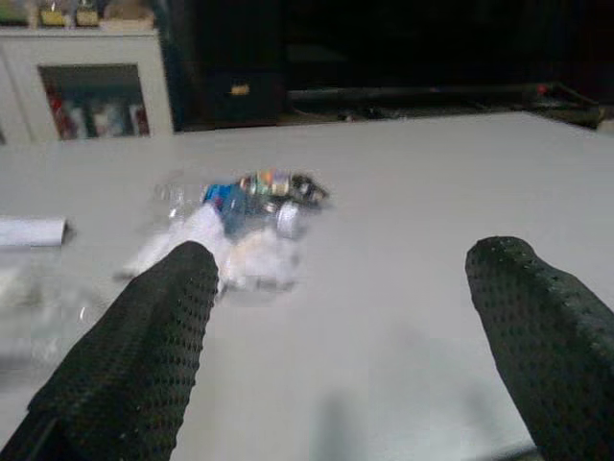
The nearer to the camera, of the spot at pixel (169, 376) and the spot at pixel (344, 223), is the spot at pixel (169, 376).
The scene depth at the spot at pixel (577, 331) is 6.1 centimetres.
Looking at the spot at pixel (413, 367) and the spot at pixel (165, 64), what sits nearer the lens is the spot at pixel (413, 367).
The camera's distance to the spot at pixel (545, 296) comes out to 7.0 centimetres.
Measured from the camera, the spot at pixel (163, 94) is 107.0 centimetres away.
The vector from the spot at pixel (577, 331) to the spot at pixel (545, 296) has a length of 0.9 centimetres.
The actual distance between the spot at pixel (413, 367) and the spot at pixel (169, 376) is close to 21.1 centimetres.
